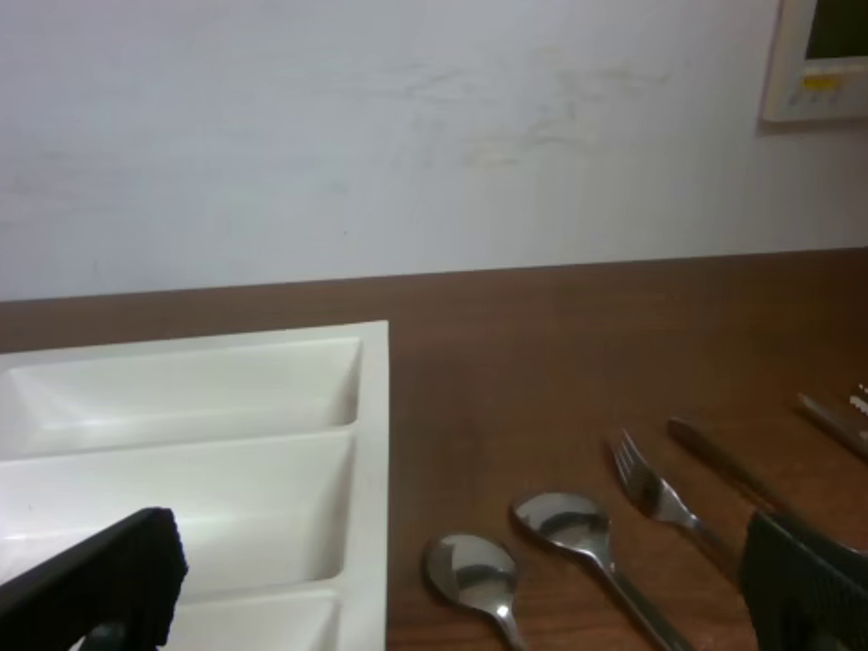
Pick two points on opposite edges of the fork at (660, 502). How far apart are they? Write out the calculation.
Physical size ≈ 10.1 cm
Edges: (614, 450), (736, 586)
Size in the image = √((736 − 614)² + (586 − 450)²) = 183 px
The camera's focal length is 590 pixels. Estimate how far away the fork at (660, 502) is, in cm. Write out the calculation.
Distance from the camera = focal length × physical size ÷ size in the image = 590 × 10.1 ÷ 183 = 32.6 cm
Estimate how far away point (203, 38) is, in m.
0.508
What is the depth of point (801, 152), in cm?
57.9
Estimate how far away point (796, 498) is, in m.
0.327
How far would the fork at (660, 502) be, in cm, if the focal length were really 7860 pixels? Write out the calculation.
Distance from the camera = focal length × physical size ÷ size in the image = 7860 × 10.1 ÷ 183 = 433.8 cm
